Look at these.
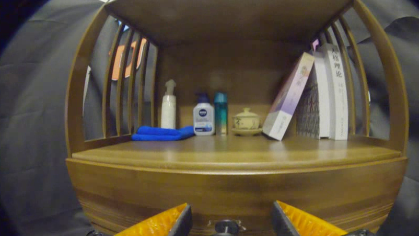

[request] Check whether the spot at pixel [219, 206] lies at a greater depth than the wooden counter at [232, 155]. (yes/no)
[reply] no
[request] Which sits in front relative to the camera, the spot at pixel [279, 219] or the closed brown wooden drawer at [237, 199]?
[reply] the spot at pixel [279, 219]
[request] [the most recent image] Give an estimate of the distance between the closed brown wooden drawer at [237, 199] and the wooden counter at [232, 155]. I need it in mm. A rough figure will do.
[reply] 72 millimeters
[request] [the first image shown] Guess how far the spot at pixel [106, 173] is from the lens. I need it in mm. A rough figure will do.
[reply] 182 millimeters
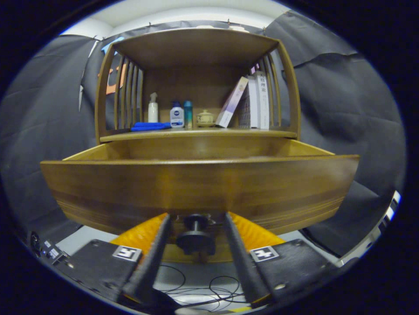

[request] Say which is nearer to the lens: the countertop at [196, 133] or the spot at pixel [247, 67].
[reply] the countertop at [196, 133]
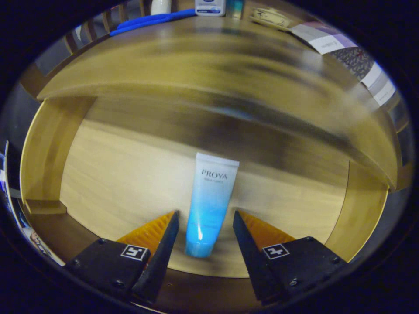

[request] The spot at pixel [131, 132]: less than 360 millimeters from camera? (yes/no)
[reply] yes
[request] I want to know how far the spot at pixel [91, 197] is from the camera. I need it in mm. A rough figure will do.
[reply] 155 millimeters
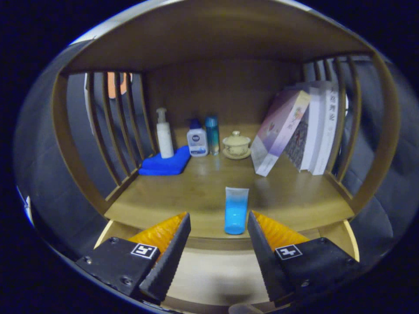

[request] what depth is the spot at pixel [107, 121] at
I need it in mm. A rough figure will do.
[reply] 263 millimeters
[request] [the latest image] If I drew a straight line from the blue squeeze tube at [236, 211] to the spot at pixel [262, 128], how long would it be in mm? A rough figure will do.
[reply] 307 millimeters
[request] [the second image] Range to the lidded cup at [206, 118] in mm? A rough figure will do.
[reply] 554 millimeters
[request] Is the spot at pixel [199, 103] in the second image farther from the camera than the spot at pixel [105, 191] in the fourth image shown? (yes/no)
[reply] no
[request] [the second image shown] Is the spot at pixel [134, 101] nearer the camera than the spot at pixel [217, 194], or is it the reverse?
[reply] the spot at pixel [217, 194]
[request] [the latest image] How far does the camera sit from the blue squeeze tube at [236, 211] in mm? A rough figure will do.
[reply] 193 millimeters
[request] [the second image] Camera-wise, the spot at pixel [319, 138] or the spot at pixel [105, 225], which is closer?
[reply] the spot at pixel [105, 225]
